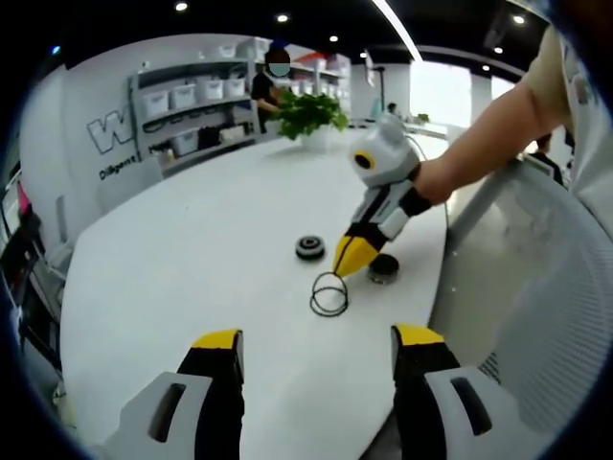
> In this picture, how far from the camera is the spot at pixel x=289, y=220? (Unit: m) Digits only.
0.384
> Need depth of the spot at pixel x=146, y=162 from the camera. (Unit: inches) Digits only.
32.0
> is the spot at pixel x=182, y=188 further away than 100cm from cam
No.
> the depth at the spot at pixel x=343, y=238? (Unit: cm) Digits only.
24.3
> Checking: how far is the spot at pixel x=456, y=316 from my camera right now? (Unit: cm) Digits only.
51.0
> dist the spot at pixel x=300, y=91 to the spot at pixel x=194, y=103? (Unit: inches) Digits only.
70.1
